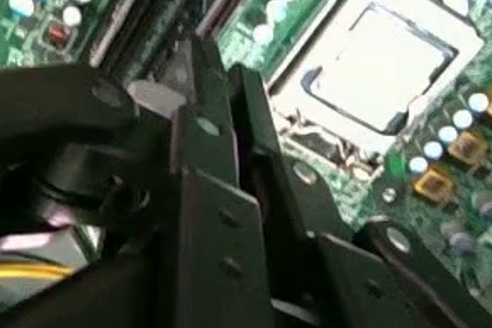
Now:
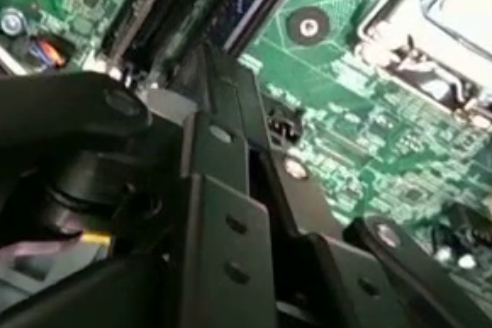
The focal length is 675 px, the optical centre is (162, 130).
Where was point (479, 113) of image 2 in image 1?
[359, 166]
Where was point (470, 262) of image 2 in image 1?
hidden
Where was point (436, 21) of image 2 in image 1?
[316, 95]
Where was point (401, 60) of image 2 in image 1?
[291, 125]
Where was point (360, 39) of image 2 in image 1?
hidden
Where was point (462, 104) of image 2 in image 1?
[344, 160]
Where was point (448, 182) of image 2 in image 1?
hidden
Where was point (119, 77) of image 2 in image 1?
hidden
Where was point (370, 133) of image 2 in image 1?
hidden
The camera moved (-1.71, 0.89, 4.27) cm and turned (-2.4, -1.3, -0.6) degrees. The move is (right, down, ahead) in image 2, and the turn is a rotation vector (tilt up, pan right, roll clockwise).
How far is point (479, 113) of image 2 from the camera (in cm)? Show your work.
Match in image 1: (359, 166)
Lens distortion: small
Corrected for the turn = (359, 166) rotated by (2.4, 1.3, 0.6) degrees = (375, 140)
Shift in x = 375 - 479 = -104 px
Pixels from centre = 375 - 162 = 213 px
Depth = (focal length * move right - pixels from centre * move ahead) / shift = (675 * (-1.71) - 213 * 4.27) / (-104) = (-1154.25 - 909.51) / (-104) = -2063.76 / (-104) = 19.8 cm
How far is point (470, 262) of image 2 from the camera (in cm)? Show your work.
Match in image 1: hidden, so can't triangulate
Depth: about 21.8 cm
